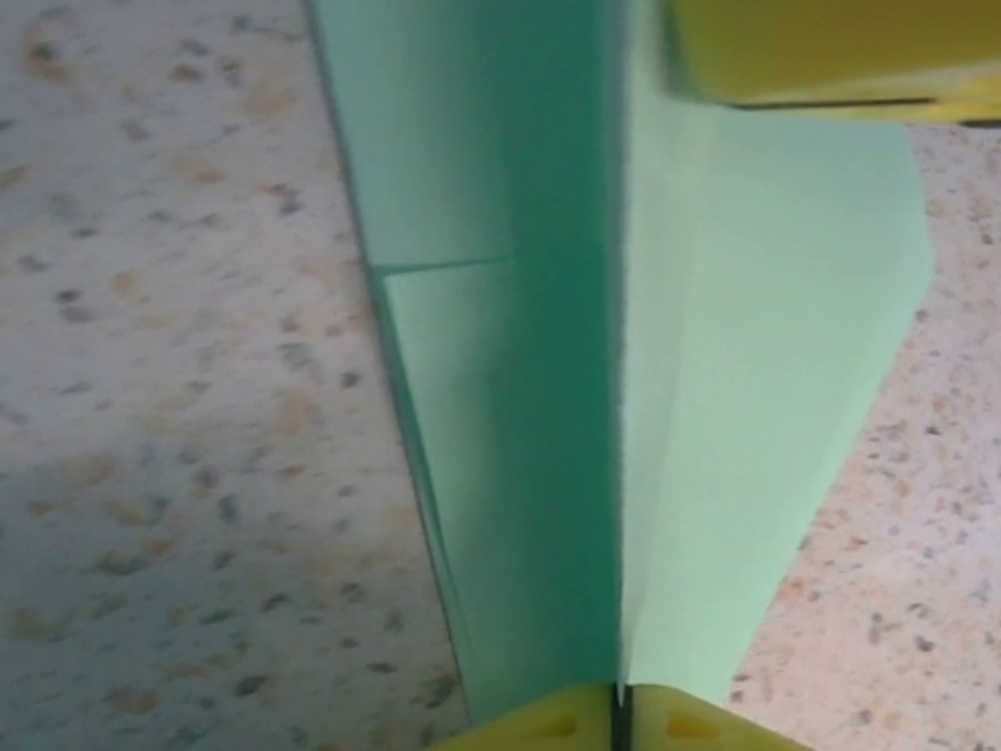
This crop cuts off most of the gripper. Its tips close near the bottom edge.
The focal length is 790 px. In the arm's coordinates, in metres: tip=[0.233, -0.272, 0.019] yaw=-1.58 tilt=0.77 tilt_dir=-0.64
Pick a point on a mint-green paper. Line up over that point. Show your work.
Mint-green paper: pixel (646, 296)
Spot straight below the gripper: (587, 712)
Gap right in the image: about 0.005 m
Gap up in the image: about 0.054 m
Image right, in the arm's axes = (cos(yaw), sin(yaw)) = (cos(-1.58), sin(-1.58)) = (-0.009, -1.000)
Image up, in the arm's axes = (-sin(yaw), cos(yaw)) = (1.000, -0.009)
Move = gap right * image right + gap up * image up = 0.005 * (-0.009, -1.000) + 0.054 * (1.000, -0.009) = (0.054, -0.005) m
Target = tip + move = (0.233, -0.272) + (0.054, -0.005) = (0.287, -0.277) m
Length of the move = sqrt(0.054^2 + (-0.005)^2) = 0.054 m
Lined up to begin with (within 0.02 m)? 0.054 >= 0.02, so no
